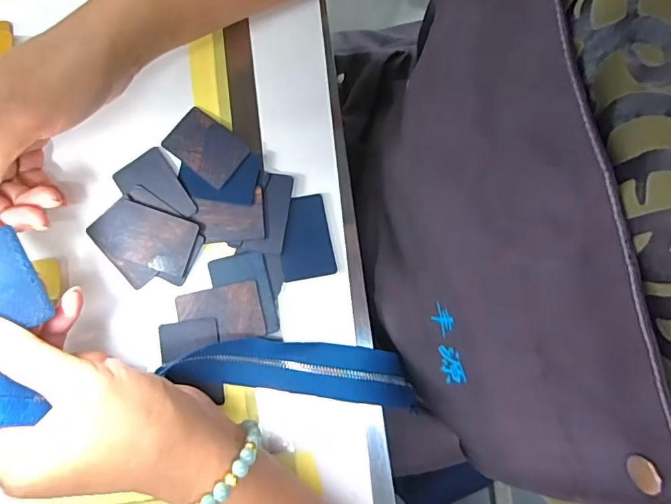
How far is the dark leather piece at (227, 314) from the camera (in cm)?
30.0
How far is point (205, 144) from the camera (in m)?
0.316
